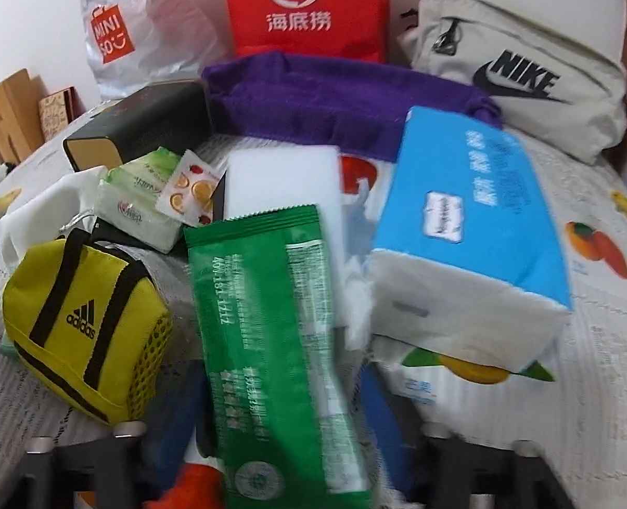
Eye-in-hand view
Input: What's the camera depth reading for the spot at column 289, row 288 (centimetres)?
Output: 11.4
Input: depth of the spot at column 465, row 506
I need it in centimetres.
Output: 4.5
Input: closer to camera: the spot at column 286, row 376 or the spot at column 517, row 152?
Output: spot at column 286, row 376
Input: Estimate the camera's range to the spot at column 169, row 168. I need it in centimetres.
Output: 17.6
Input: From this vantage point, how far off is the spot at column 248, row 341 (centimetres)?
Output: 10.9
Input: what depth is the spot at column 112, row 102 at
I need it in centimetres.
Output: 44.6
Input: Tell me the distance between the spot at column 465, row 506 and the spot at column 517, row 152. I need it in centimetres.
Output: 19.0
